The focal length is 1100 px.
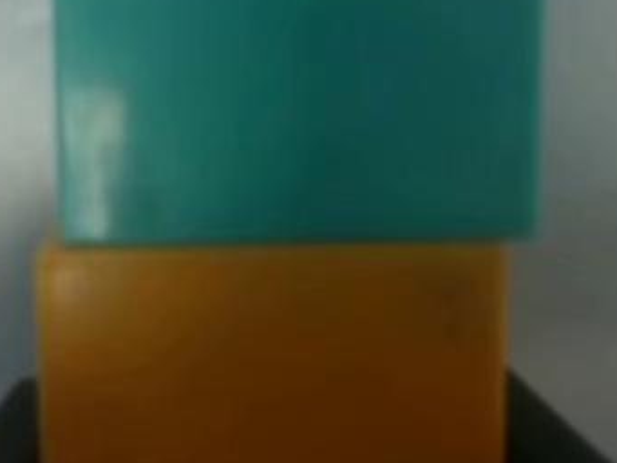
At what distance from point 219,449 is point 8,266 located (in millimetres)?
44

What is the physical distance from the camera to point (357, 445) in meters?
0.101

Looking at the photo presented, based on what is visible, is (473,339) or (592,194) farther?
(592,194)

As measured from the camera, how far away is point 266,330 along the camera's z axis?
97 millimetres

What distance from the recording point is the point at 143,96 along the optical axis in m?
0.093

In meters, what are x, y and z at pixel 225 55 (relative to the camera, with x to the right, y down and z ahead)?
(-0.007, -0.015, 0.093)

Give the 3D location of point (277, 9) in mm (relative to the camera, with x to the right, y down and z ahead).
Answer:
(-3, -19, 92)

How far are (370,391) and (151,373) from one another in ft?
0.064

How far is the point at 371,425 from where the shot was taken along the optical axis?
0.100m

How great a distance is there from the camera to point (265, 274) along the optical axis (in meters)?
0.096

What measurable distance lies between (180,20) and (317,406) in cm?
3.6

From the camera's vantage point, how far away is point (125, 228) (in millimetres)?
94

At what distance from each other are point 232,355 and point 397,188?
0.81 inches

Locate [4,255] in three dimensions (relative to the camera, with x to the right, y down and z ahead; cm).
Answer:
(-3.6, 0.3, 13.0)

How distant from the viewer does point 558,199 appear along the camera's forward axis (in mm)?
132

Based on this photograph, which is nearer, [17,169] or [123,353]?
[123,353]

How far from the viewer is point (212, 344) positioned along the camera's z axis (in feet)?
0.317

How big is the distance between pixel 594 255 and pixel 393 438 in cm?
4.5

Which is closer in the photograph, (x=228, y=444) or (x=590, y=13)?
(x=228, y=444)

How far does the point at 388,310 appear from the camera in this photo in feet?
0.321

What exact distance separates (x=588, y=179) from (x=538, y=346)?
21 millimetres
